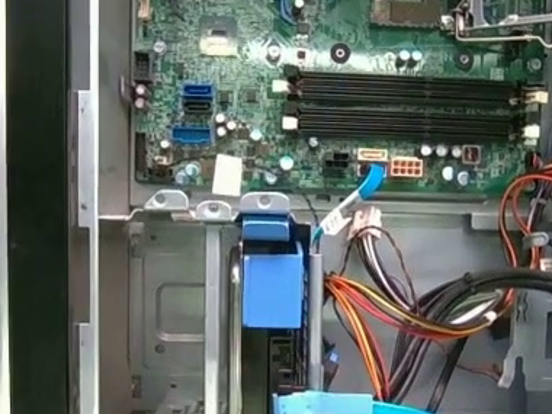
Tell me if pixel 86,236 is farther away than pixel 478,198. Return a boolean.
false

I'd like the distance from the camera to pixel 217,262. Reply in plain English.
Close to 20.9 cm.

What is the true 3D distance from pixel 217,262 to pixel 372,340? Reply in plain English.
That's roughly 11.7 cm.

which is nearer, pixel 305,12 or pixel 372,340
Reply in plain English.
It's pixel 372,340.

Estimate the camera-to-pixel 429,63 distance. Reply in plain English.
Its depth is about 35.4 cm.

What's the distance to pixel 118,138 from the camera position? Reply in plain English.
Estimated at 32.1 cm.

